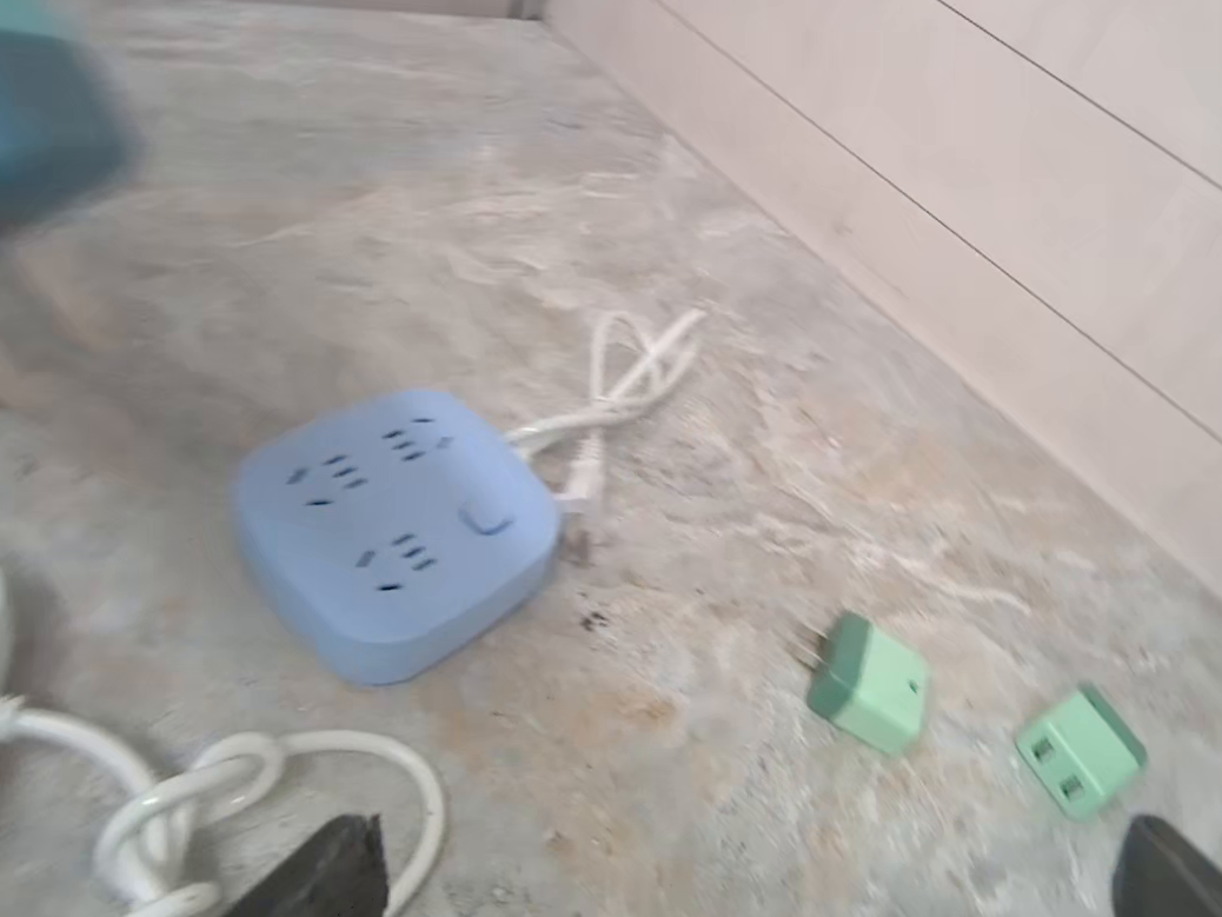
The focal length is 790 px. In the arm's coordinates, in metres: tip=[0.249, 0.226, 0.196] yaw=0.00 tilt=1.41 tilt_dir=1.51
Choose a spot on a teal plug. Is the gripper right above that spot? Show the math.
Teal plug: pixel (1077, 746)
Going straight down, the gripper lands: below the image
Offset right in the image: about 0.235 m
Offset up in the image: about 0.156 m
Image right, in the arm's axes = (cos(yaw), sin(yaw)) = (cos(0.00), sin(0.00)) = (1.000, 0.000)
Image up, in the arm's axes = (-sin(yaw), cos(yaw)) = (0.000, 1.000)
Move = offset right * image right + offset up * image up = 0.235 * (1.000, 0.000) + 0.156 * (0.000, 1.000) = (0.235, 0.156) m
Target = tip + move = (0.249, 0.226) + (0.235, 0.156) = (0.484, 0.382) m
Length of the move = sqrt(0.235^2 + 0.156^2) = 0.282 m
Lined up (within 0.02 m)? 0.282 >= 0.02, so no
